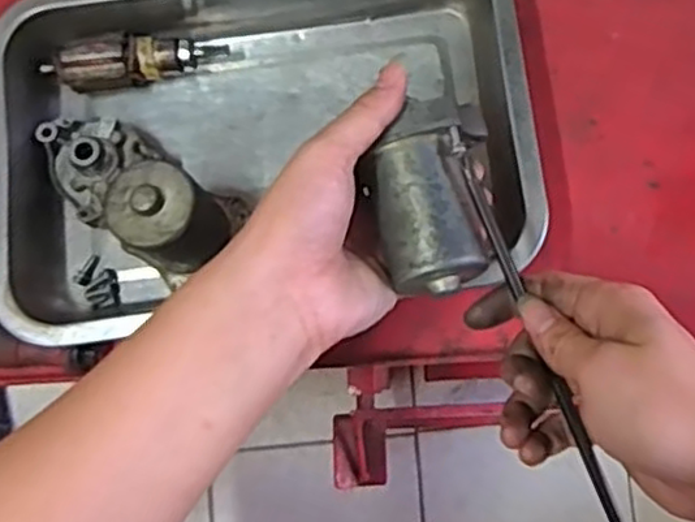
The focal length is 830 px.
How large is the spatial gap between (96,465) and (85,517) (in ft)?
0.063

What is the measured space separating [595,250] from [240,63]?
0.832ft

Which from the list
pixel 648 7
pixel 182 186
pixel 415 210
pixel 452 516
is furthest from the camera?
pixel 452 516

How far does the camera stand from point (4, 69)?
0.530 m

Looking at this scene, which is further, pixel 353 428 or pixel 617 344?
pixel 353 428

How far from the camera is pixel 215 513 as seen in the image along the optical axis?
0.823 metres

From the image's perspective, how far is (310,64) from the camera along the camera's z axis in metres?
0.545

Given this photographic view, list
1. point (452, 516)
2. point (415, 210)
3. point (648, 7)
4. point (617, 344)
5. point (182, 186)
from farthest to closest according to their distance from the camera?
point (452, 516), point (648, 7), point (182, 186), point (415, 210), point (617, 344)

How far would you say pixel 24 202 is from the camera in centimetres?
52.0

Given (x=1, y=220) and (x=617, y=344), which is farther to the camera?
(x=1, y=220)

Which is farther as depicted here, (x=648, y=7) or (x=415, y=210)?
(x=648, y=7)

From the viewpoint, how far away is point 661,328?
33.5 cm

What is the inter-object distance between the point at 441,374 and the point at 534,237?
347 millimetres

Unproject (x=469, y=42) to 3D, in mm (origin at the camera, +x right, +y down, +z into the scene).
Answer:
(78, -139, 524)

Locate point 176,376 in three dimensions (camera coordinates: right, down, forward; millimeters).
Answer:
(-68, 47, 354)

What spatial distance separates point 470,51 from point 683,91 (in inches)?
5.45

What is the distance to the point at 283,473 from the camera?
0.827 meters

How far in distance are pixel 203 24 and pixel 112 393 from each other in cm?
28.2

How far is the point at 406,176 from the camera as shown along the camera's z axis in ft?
1.321

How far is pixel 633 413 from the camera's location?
0.319 metres

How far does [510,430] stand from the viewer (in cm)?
38.3

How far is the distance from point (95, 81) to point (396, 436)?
1.438ft

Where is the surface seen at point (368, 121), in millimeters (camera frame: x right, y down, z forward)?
(11, -65, 391)
